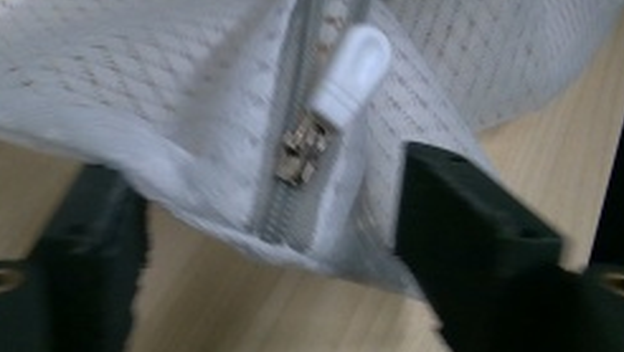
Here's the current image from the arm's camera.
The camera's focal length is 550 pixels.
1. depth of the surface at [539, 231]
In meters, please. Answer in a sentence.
Seen from the camera, the surface at [539, 231] lies at a depth of 0.077 m.
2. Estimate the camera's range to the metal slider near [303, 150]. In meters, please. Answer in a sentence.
The distance between the camera and the metal slider near [303, 150] comes out to 0.122 m.
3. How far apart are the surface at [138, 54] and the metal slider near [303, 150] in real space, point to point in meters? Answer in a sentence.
The surface at [138, 54] and the metal slider near [303, 150] sit about 0.048 m from each other.
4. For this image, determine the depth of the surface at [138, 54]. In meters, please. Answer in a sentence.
The surface at [138, 54] lies at roughly 0.131 m from the camera.
